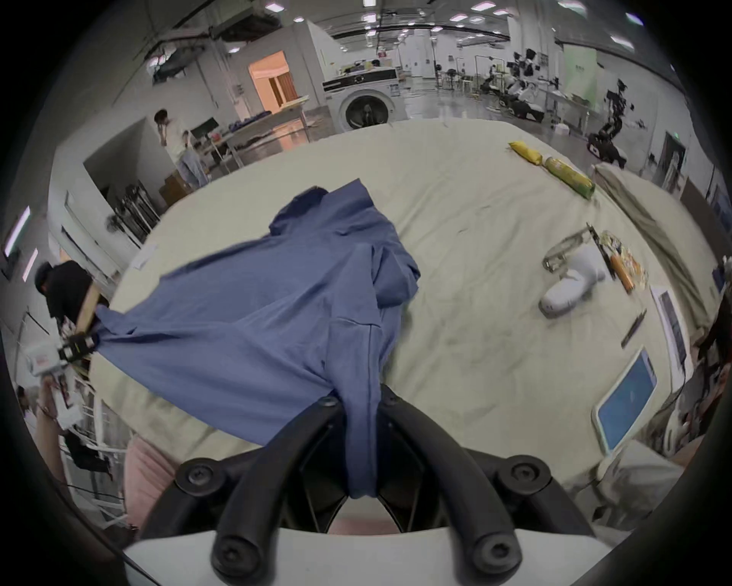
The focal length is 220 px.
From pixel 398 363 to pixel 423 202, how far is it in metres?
0.292

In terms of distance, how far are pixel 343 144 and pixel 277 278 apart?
2.205ft

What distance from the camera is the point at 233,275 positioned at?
0.333 m

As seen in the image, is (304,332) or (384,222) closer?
(304,332)

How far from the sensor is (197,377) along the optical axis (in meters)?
0.164

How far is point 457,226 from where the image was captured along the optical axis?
325 mm

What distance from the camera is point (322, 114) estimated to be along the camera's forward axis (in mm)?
4134

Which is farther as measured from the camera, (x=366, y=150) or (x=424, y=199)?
(x=366, y=150)

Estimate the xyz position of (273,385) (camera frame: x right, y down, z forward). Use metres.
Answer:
(-0.073, 0.072, 0.150)

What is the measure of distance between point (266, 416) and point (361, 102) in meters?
2.176

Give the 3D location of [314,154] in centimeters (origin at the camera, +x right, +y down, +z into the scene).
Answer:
(-18.8, -50.1, 66.4)

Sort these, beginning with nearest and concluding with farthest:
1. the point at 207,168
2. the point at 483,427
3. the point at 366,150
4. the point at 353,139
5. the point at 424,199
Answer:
1. the point at 483,427
2. the point at 424,199
3. the point at 366,150
4. the point at 353,139
5. the point at 207,168

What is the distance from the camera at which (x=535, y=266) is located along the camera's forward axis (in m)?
0.255

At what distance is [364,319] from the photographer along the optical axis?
14.7cm

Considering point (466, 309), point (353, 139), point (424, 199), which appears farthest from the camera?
point (353, 139)

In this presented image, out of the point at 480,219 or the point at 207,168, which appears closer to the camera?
the point at 480,219

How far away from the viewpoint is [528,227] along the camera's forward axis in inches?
11.65

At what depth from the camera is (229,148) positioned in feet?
4.693

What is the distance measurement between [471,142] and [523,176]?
229mm

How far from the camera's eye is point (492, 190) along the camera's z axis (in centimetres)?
36.4

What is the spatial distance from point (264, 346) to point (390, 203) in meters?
0.335

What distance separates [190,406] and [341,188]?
41.7 centimetres

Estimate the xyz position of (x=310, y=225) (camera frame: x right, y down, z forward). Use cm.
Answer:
(-9.8, -11.9, 36.0)
